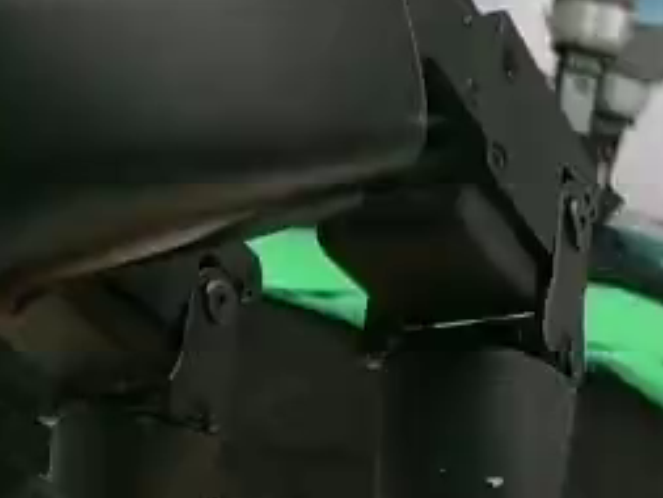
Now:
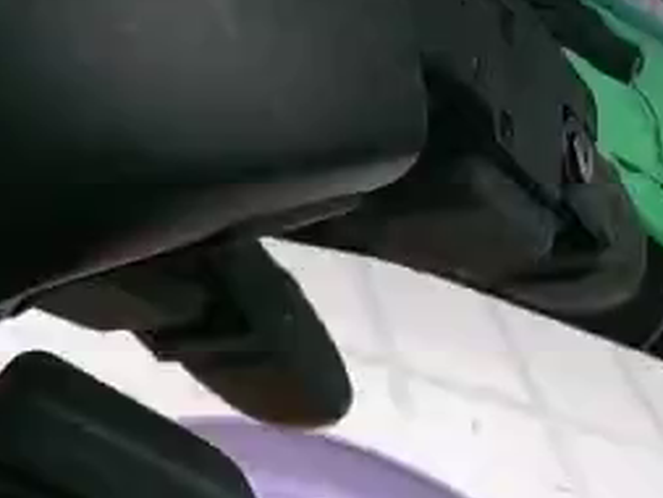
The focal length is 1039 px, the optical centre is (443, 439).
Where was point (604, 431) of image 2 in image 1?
out of view
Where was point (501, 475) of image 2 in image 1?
out of view
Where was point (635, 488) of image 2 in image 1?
out of view
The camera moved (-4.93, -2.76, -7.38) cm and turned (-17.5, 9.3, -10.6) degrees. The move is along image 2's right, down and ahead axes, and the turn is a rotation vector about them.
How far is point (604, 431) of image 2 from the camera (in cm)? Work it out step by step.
Match in image 1: out of view, so can't triangulate
Depth by eye ≈ 53.8 cm
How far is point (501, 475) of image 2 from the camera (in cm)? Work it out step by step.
Match in image 1: out of view, so can't triangulate
Depth by eye ≈ 45.0 cm
